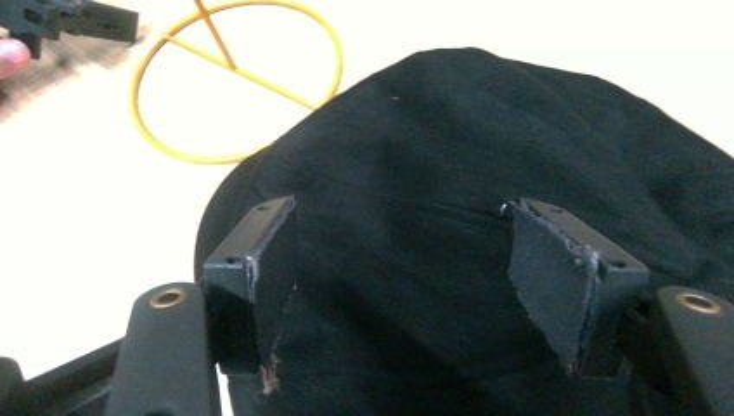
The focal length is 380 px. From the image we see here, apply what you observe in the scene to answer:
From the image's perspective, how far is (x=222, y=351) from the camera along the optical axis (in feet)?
0.238

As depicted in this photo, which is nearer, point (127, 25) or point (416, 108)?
point (416, 108)

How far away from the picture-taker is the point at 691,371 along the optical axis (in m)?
0.049

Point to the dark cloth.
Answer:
(483, 156)

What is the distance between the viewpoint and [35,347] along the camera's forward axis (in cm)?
20.9

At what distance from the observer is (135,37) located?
301 millimetres

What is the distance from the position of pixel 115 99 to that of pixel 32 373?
189mm

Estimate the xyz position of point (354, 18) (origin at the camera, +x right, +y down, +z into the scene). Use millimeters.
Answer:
(-10, -151, 300)

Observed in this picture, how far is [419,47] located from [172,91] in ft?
0.619

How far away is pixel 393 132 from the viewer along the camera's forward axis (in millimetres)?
173

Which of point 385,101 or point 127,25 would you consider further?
point 127,25

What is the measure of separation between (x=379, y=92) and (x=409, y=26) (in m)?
0.141

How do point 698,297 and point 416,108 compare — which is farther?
point 416,108

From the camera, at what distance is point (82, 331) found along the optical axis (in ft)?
0.689

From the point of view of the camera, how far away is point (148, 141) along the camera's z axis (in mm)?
260

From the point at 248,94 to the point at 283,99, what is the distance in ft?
0.089

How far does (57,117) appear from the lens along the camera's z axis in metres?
0.279

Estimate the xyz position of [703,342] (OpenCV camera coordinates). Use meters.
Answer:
(0.048, 0.019, 0.053)
